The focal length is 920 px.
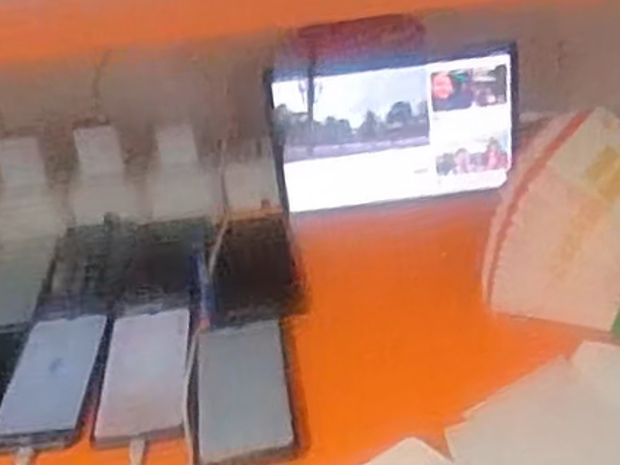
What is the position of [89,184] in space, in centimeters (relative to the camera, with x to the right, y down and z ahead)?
(-22.5, -4.8, 96.1)

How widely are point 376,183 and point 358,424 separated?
26.7 cm

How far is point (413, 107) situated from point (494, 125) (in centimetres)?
8.4

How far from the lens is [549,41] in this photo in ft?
3.397

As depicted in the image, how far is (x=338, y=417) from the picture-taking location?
2.677 ft

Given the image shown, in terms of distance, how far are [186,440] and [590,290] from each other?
1.086 feet

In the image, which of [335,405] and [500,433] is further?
[335,405]

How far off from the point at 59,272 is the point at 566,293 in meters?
0.480

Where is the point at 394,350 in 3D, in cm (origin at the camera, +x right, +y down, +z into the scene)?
(7.8, 10.9, 83.8)

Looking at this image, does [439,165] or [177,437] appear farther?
[439,165]

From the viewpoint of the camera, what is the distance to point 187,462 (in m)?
0.672

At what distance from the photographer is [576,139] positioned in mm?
671

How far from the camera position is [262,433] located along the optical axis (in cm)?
68.2

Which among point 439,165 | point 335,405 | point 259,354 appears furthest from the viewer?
point 439,165

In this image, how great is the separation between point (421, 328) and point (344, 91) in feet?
0.788

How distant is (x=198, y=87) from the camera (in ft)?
3.118

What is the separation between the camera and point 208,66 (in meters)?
0.949

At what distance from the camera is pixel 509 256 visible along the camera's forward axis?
28.53 inches

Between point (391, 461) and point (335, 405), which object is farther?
point (335, 405)

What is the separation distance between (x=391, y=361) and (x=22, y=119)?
1.471ft

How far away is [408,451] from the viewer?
654 millimetres

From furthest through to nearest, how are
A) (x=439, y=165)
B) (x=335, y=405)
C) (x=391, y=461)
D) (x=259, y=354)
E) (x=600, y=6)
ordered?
(x=600, y=6), (x=439, y=165), (x=335, y=405), (x=259, y=354), (x=391, y=461)

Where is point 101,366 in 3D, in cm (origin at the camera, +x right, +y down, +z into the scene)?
(-17.4, 11.3, 77.6)
